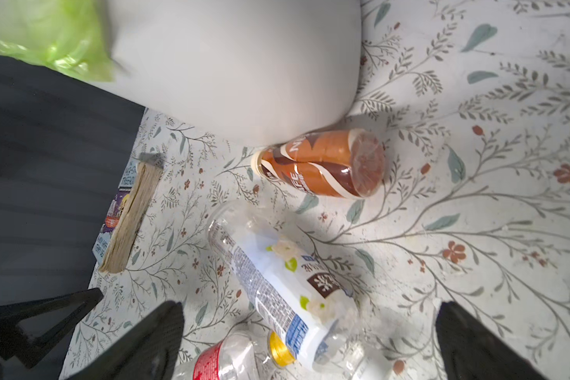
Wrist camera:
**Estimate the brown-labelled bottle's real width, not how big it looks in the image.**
~55 mm

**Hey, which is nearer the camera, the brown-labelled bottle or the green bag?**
the green bag

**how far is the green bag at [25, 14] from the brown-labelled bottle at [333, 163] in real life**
~190 mm

